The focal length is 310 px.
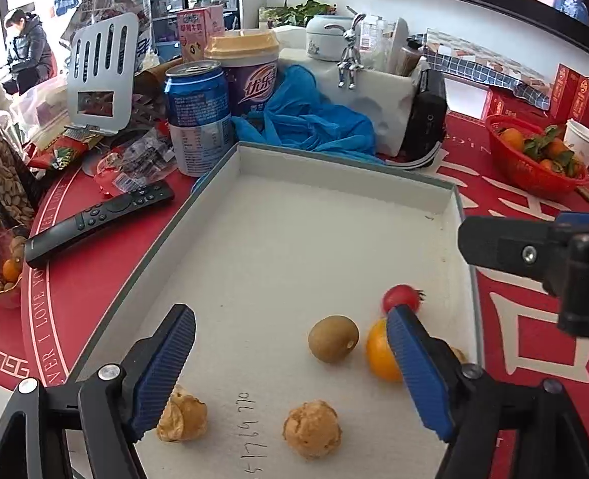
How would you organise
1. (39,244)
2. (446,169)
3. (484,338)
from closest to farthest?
(484,338)
(39,244)
(446,169)

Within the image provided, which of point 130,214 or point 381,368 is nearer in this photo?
point 381,368

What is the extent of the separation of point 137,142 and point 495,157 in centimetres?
43.8

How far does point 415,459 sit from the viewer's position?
0.414ft

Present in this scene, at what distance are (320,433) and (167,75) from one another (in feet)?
0.94

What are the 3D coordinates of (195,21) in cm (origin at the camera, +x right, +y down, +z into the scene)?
(-10.8, -23.9, 26.7)

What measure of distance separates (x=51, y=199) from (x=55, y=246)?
4.98 inches

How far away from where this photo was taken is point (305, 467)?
126 mm

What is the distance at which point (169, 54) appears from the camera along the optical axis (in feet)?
6.26

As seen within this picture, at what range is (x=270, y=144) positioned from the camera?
0.941ft

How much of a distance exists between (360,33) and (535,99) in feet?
4.86

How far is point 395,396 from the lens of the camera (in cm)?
15.4

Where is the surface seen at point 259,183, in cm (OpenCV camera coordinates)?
(-3.3, -5.3, 28.8)

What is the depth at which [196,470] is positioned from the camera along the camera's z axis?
0.12 m

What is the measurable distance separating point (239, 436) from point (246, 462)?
15 mm

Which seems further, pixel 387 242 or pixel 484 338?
pixel 387 242

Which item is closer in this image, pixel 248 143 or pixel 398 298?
pixel 398 298

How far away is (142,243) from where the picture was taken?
0.24m

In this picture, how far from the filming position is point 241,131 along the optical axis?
28.1 cm

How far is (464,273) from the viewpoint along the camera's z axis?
188 mm

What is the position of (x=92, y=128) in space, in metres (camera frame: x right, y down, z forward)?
(-0.242, -0.131, 0.297)

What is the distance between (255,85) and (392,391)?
290 millimetres

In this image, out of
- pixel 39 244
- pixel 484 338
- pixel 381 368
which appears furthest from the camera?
pixel 39 244
